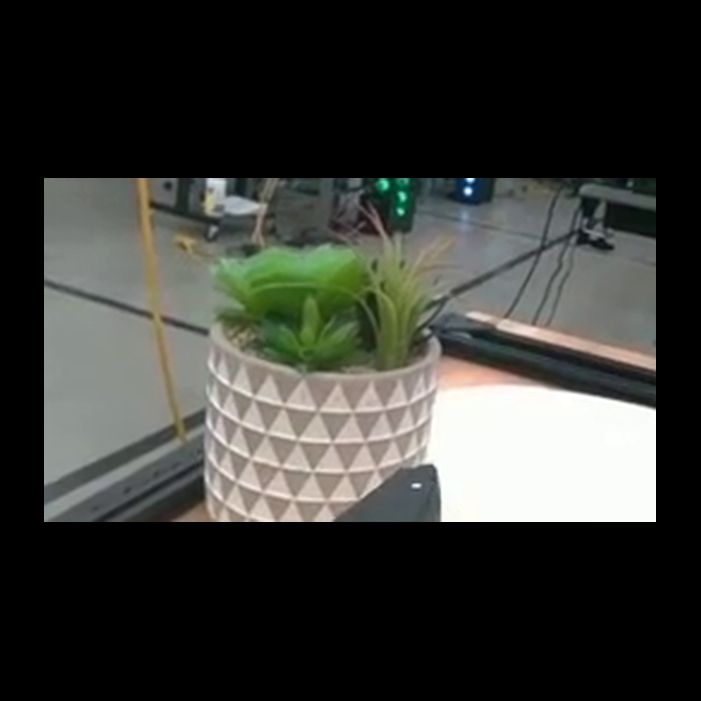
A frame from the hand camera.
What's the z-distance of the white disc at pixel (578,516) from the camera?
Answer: 0.53 meters
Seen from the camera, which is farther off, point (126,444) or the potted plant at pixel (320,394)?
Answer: point (126,444)
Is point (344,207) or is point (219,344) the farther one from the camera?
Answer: point (344,207)
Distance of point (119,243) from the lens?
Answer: 4.22 meters
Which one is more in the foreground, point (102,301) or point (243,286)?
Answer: point (243,286)
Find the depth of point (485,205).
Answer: 5.31 meters
